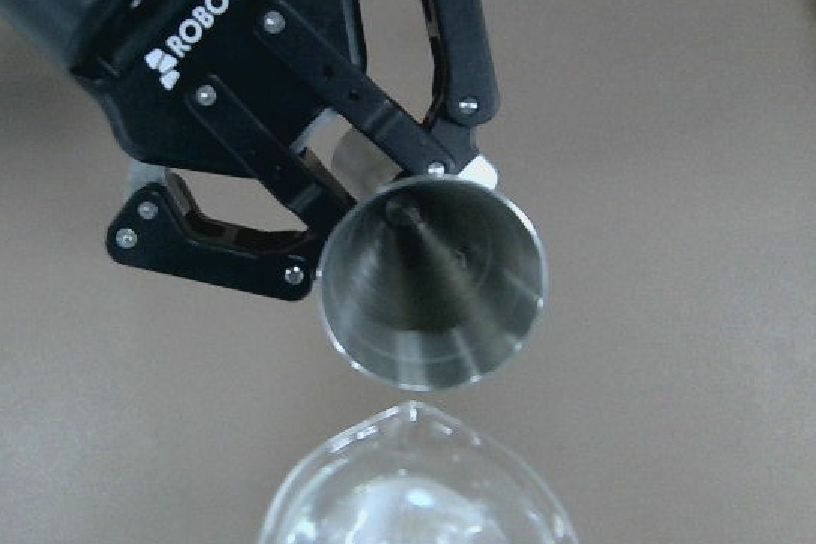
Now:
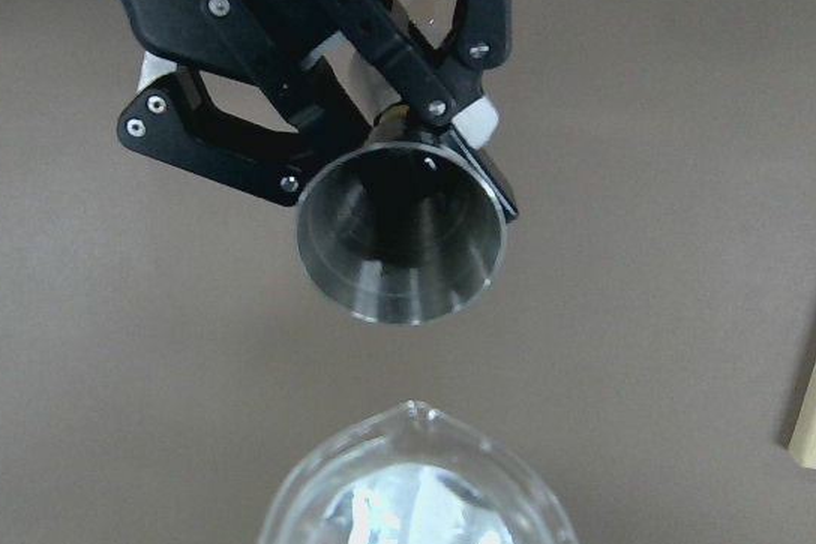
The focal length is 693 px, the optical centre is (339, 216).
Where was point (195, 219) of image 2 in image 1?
[193, 376]
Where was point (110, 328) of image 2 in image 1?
[110, 520]
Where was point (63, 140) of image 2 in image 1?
[44, 316]
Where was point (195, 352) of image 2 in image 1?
[210, 530]
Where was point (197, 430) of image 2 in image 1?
out of view
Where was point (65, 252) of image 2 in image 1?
[53, 439]
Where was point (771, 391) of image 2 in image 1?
out of view
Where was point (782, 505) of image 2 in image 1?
out of view
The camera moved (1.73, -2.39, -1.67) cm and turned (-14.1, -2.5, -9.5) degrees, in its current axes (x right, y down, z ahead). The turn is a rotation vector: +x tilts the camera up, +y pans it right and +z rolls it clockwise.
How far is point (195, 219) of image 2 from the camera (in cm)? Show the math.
In image 1: (193, 376)
Lens distortion: small
Without the rotation = (193, 376) rotated by (14.1, 2.5, 9.5) degrees = (217, 180)
Disparity in y = 180 - 219 = -39 px
Pixels from centre = 180 - 216 = -36 px
Depth = (focal length * move down - pixels from centre * move ahead) / disparity = (693 * (-2.39) - (-36) * (-1.67)) / (-39) = (-1656.27 - 60.12) / (-39) = -1716.39 / (-39) = 44.0 cm
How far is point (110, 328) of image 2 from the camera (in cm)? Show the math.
In image 1: (110, 520)
Lens distortion: small
Without the rotation = (110, 520) rotated by (14.1, 2.5, 9.5) degrees = (127, 296)
Disparity in y = 296 - 328 = -32 px
Pixels from centre = 296 - 216 = 80 px
Depth = (focal length * move down - pixels from centre * move ahead) / disparity = (693 * (-2.39) - 80 * (-1.67)) / (-32) = (-1656.27 - (-133.6)) / (-32) = -1522.67 / (-32) = 47.6 cm
